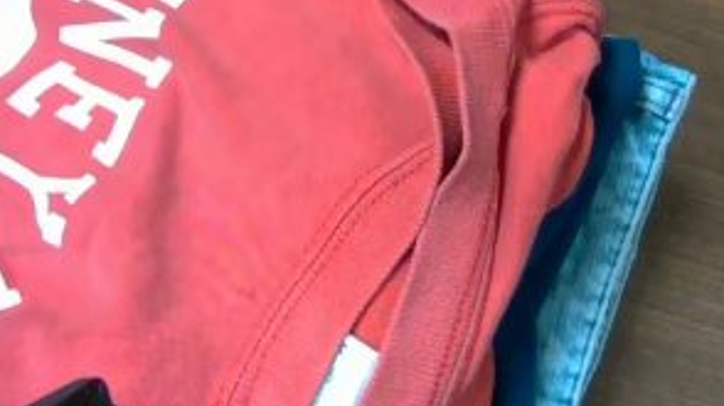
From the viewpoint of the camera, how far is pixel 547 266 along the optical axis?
0.848ft

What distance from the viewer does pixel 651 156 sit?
0.869 ft

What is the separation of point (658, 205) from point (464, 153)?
18.9 centimetres

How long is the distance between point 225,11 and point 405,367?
4.44 inches

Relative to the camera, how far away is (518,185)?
0.21 metres

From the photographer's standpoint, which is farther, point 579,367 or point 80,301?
point 579,367

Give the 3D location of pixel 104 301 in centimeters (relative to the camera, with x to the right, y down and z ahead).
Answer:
(-6.4, 2.4, 22.1)

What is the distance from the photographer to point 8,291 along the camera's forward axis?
0.24 m

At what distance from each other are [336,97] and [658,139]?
0.12 metres

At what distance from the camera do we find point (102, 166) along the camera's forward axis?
23.4 cm

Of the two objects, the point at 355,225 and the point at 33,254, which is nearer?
the point at 355,225

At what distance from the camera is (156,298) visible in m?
0.22

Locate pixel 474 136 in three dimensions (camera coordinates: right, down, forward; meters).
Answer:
(0.029, -0.017, 0.206)

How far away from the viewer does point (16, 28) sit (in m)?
0.26

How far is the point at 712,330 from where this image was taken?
335mm

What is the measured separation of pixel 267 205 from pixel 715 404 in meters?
0.22

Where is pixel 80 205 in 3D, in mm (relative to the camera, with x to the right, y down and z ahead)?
(-74, 0, 233)

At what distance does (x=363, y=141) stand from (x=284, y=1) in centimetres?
5.0

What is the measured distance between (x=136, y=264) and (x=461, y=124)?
0.299ft

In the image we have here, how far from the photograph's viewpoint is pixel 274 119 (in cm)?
22.4

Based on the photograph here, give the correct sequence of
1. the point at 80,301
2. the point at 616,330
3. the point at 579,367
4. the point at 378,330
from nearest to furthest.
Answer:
the point at 378,330 → the point at 80,301 → the point at 579,367 → the point at 616,330

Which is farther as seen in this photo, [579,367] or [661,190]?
[661,190]

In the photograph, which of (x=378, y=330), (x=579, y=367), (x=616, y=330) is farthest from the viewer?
(x=616, y=330)
